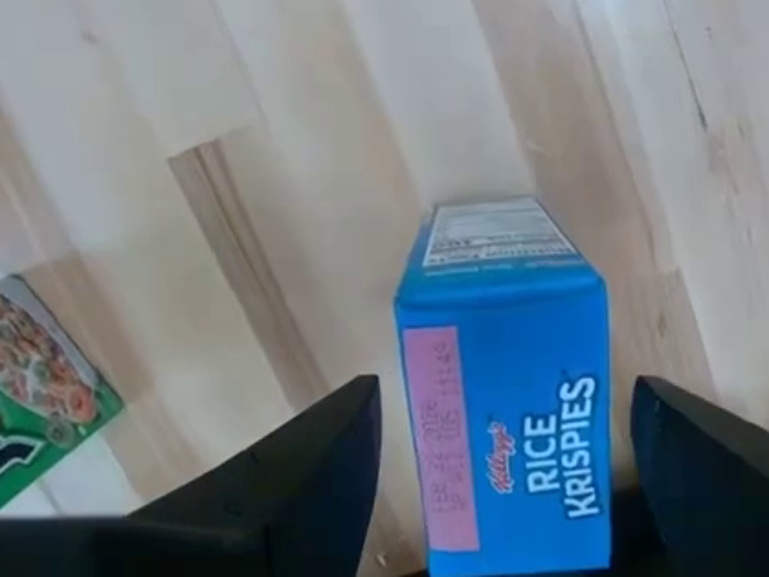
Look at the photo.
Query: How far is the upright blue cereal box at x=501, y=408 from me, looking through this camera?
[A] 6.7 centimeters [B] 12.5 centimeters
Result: [B] 12.5 centimeters
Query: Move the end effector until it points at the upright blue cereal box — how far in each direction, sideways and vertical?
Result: 0.1 centimeters to the left and 0.9 centimeters down
